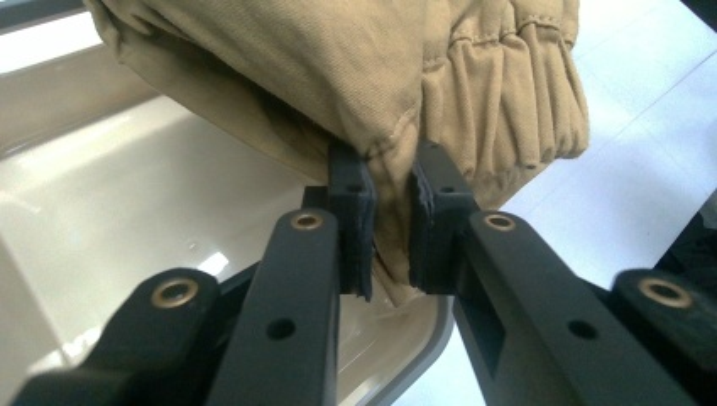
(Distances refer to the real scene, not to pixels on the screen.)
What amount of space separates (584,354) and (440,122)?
73mm

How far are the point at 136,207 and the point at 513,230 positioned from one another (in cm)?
24.9

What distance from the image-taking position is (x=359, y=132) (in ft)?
0.292

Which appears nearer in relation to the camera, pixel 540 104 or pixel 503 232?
pixel 503 232

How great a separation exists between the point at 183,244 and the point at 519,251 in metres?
0.231

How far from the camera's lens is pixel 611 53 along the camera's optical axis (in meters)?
0.431

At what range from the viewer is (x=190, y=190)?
0.842 feet

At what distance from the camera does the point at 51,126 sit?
24.0cm

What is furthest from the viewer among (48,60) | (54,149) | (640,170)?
(640,170)

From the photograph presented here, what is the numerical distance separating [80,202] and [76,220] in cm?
1.3

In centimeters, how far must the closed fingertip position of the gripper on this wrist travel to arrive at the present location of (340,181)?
2.6

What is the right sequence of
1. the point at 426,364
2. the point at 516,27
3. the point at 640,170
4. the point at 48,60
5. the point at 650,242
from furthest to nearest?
the point at 640,170 > the point at 650,242 > the point at 48,60 > the point at 426,364 > the point at 516,27

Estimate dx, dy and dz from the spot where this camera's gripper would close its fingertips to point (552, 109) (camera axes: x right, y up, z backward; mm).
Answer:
(61, 28, -17)

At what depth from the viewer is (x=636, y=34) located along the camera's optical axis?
45.6 cm

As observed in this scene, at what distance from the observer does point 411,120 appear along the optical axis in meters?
0.094

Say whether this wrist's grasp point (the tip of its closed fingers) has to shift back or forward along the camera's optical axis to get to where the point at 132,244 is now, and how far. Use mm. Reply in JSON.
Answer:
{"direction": "forward", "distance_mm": 129}

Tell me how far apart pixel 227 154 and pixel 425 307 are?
0.177 meters

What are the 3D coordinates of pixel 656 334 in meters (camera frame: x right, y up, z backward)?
(0.043, -0.019, -0.053)

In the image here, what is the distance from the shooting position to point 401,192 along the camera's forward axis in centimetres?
9.5

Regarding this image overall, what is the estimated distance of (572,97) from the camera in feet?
0.417

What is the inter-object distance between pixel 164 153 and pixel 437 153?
0.748 feet

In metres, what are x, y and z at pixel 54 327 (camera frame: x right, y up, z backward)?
(-0.177, -0.072, -0.212)

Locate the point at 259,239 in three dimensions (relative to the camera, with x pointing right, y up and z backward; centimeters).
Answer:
(-7.0, -2.5, -25.8)

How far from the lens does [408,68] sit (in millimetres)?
90

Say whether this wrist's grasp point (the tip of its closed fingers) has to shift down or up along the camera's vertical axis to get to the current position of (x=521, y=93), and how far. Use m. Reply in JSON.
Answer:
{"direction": "up", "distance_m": 0.029}

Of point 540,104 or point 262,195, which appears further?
point 262,195

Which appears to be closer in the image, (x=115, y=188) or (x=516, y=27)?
(x=516, y=27)
